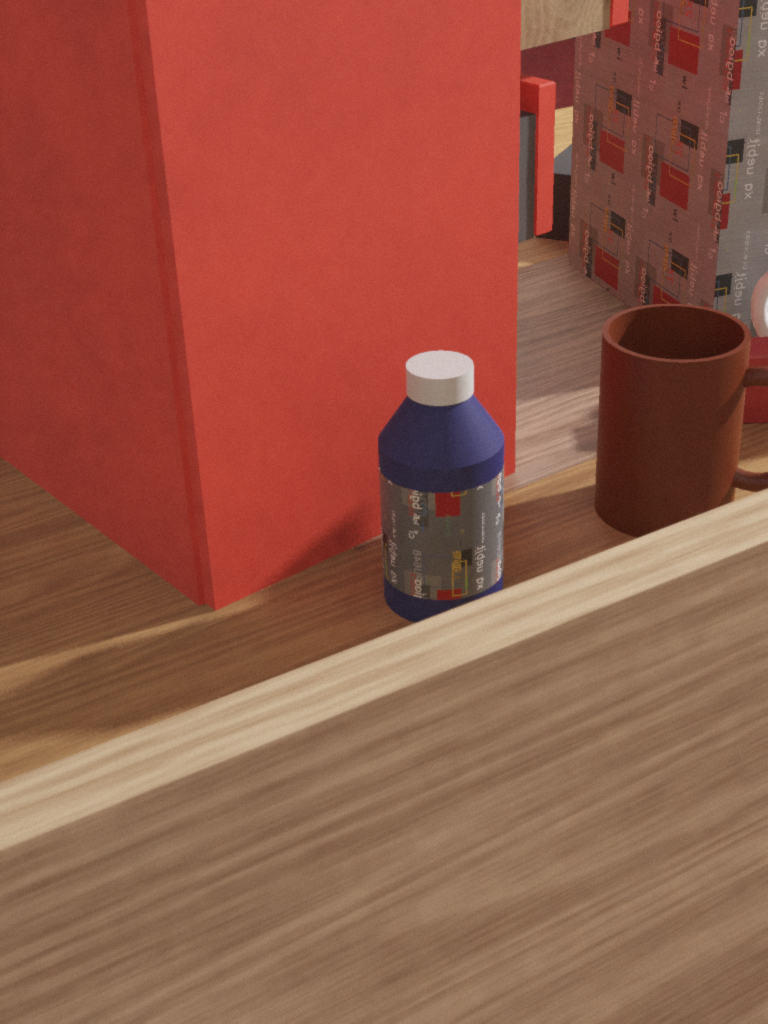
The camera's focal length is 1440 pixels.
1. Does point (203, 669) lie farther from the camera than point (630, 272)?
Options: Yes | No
No
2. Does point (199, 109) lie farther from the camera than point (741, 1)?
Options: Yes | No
No
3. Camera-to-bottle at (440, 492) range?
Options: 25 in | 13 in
25 in
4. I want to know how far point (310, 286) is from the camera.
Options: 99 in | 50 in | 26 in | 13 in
26 in
